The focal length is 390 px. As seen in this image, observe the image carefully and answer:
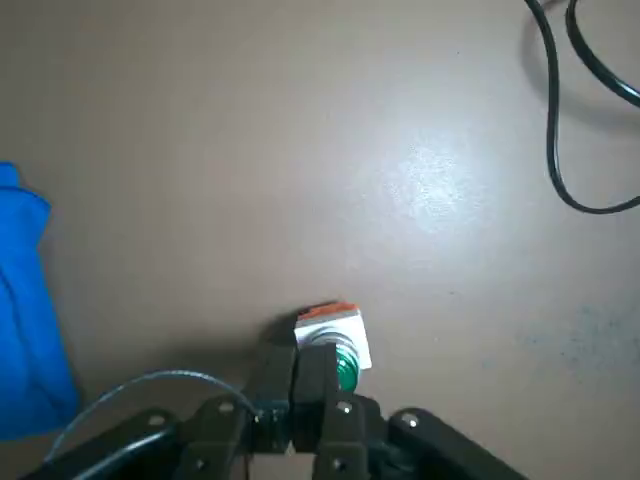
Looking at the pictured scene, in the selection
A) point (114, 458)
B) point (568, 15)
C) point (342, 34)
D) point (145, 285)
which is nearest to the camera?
point (114, 458)

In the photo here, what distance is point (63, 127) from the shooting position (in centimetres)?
24.0

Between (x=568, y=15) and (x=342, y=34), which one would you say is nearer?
(x=568, y=15)

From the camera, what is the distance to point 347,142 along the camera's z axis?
23.7 cm

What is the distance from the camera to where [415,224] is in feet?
0.798

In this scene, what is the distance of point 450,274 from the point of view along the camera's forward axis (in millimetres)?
247

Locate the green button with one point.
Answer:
(345,368)

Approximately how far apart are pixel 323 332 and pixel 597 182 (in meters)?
0.192

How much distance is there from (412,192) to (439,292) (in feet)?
0.219

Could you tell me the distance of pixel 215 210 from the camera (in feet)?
0.803

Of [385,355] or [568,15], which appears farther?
[385,355]

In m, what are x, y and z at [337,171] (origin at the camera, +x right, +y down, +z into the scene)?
(0.009, -0.045, 0.239)

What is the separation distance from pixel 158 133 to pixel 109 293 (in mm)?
110

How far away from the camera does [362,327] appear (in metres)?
0.207

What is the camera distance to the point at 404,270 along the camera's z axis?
0.247 meters

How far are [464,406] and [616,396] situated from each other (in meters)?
0.101

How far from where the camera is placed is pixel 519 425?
261mm

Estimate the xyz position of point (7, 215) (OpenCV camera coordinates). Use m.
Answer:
(-0.188, -0.017, 0.228)
